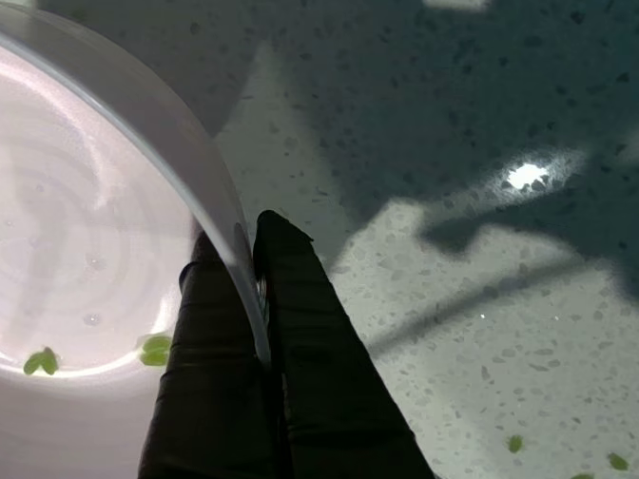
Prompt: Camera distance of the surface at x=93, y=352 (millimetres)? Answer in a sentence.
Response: From the viewpoint of this photo, the surface at x=93, y=352 is 144 millimetres away.

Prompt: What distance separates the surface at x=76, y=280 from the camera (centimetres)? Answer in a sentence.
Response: From where the picture was taken, the surface at x=76, y=280 is about 14 centimetres away.

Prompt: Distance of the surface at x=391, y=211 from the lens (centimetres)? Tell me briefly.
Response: The surface at x=391, y=211 sits 19 centimetres from the camera.

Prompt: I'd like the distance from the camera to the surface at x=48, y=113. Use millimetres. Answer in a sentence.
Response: The z-distance from the camera to the surface at x=48, y=113 is 118 millimetres.

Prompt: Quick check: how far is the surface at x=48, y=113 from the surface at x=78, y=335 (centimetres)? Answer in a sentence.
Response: The segment joining the surface at x=48, y=113 and the surface at x=78, y=335 has a length of 6 centimetres.

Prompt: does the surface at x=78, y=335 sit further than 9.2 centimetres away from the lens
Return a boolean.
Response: true

